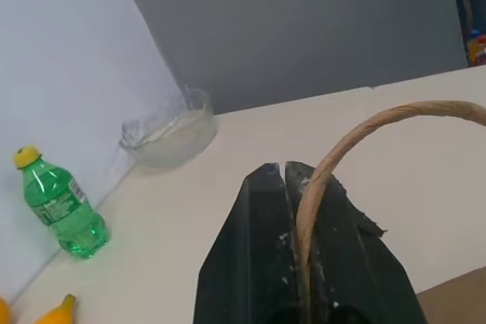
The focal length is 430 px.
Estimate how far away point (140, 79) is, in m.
0.779
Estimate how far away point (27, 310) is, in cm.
51.5
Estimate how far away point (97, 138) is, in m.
0.683
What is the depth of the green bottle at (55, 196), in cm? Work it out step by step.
Actual size ≈ 16.3 cm
Endpoints: (18, 150), (97, 249)
Size in pixels = √((97 − 18)² + (249 − 150)²) = 127 px
Depth = focal length × actual size ÷ size in pixels = 430 × 16.3 ÷ 127 = 55.2 cm
